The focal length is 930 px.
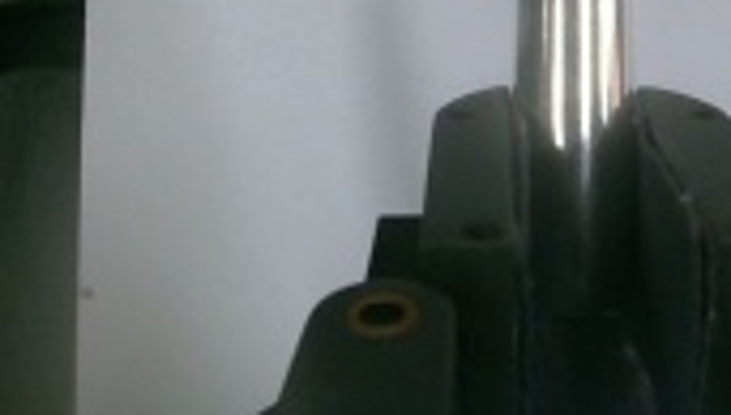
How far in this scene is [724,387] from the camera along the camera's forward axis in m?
0.069

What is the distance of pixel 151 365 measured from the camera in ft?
0.683

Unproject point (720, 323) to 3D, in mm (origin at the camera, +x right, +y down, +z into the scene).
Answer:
(26, 9, 67)

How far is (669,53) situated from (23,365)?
21.8 cm

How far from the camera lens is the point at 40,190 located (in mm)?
346

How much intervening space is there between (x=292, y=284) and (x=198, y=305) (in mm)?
21

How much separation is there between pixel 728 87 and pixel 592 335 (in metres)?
0.146

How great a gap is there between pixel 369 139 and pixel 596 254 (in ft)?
0.452

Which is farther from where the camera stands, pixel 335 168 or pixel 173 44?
pixel 173 44

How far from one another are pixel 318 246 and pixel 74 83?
19.3cm

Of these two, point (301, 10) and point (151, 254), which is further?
point (301, 10)

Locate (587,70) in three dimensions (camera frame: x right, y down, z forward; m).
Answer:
(0.021, -0.013, 0.086)

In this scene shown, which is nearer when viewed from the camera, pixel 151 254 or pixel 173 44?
pixel 151 254

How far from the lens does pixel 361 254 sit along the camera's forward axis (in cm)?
21.0

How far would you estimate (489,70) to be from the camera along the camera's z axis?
223mm

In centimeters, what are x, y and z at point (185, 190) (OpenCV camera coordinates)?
(-4.1, -0.5, 22.4)

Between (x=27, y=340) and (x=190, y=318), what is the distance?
12.6 centimetres

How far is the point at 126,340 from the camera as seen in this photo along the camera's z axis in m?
0.211

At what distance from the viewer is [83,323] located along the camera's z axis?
0.214m

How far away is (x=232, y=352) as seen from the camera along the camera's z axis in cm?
20.6

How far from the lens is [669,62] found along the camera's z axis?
21.6cm
